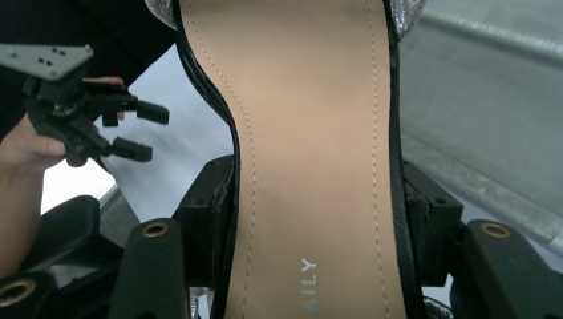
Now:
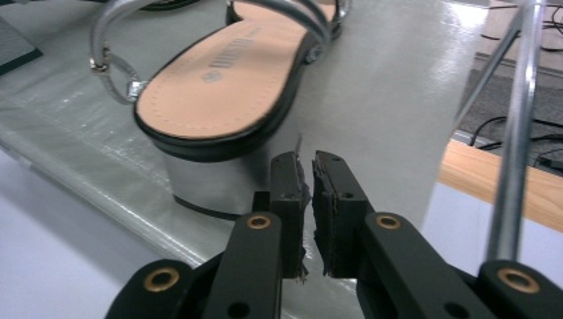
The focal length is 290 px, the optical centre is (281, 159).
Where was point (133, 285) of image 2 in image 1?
on the gripper
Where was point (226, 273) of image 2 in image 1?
on the gripper
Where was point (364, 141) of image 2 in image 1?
out of view
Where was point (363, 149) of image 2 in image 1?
out of view
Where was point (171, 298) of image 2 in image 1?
on the gripper
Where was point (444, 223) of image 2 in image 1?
out of view
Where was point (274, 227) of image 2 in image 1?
on the gripper
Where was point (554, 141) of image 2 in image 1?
out of view
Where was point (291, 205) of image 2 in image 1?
on the gripper
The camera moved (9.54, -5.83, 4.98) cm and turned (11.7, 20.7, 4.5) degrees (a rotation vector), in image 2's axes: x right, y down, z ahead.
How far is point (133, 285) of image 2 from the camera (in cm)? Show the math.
Match in image 1: it moves with the camera, so can't triangulate
Estimated depth ~ 5.4 cm
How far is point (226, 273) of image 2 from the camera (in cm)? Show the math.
Match in image 1: it moves with the camera, so can't triangulate
Estimated depth ~ 5.5 cm
